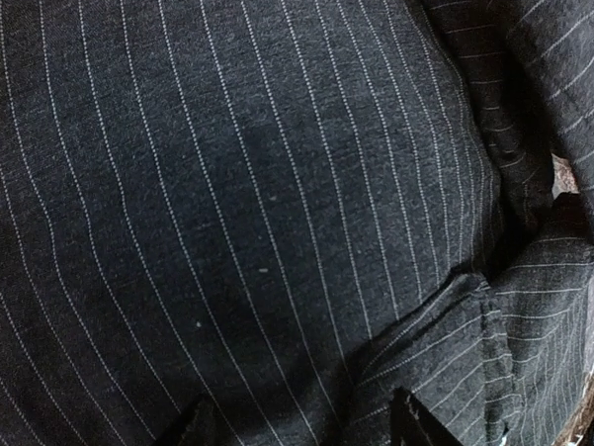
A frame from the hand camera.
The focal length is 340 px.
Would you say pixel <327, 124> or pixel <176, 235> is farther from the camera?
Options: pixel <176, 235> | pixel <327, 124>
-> pixel <327, 124>
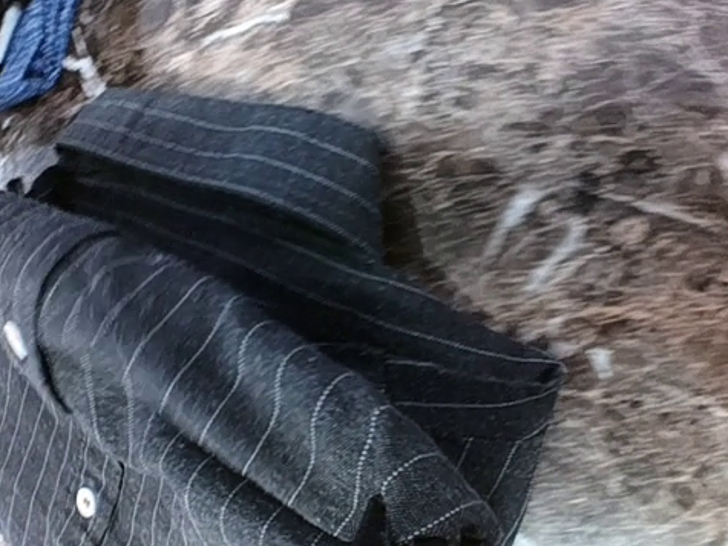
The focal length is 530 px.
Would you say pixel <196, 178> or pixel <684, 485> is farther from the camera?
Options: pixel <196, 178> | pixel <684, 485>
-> pixel <196, 178>
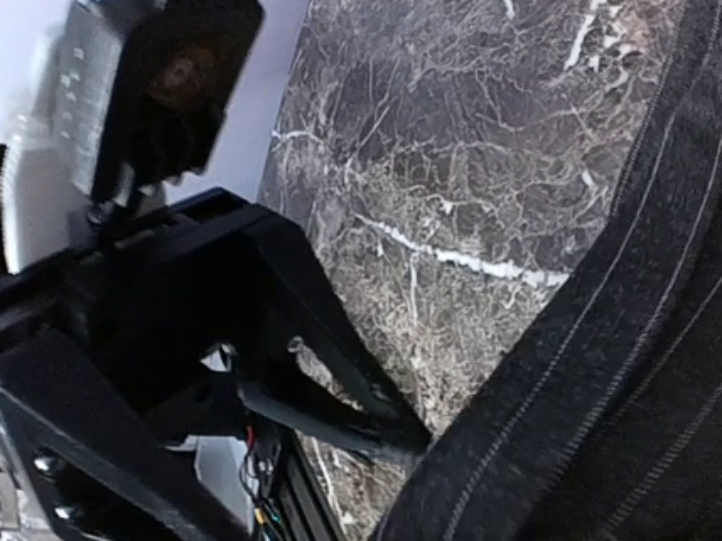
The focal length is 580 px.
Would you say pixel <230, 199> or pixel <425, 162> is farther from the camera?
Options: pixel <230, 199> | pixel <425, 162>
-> pixel <425, 162>
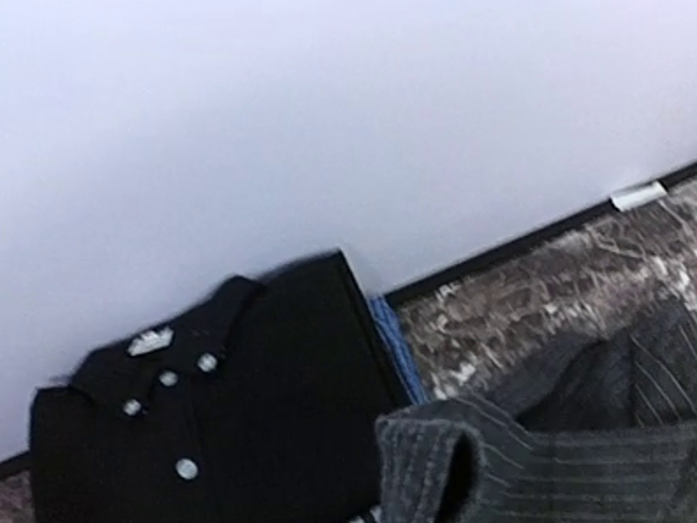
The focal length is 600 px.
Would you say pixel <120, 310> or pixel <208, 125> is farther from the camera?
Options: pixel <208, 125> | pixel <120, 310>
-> pixel <120, 310>
